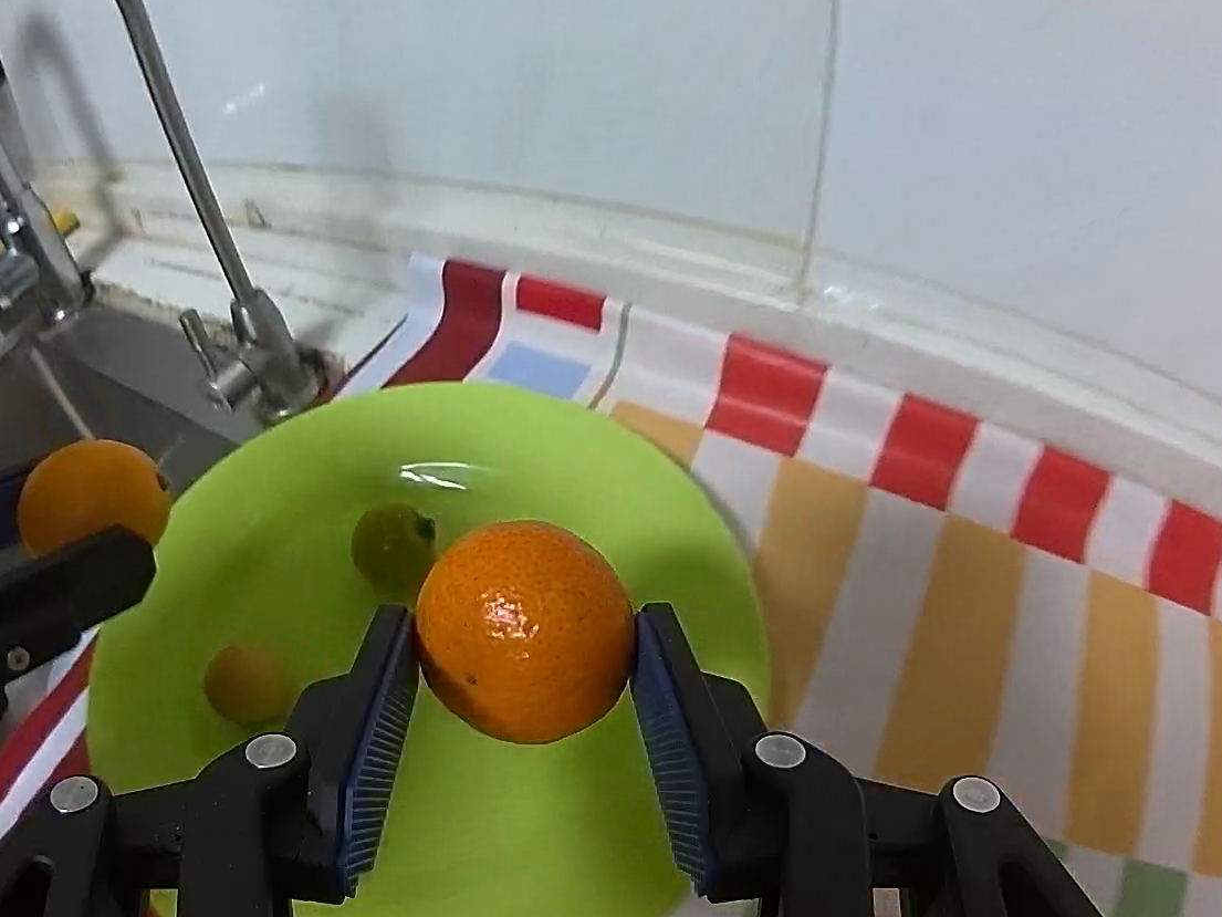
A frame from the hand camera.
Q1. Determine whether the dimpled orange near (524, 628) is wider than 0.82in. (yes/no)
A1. yes

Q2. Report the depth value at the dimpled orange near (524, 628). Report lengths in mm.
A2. roughly 103mm

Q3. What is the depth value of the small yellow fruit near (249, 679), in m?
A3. roughly 0.184m

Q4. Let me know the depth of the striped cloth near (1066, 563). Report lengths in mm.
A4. roughly 196mm

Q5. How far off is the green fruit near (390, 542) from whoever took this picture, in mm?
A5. roughly 211mm

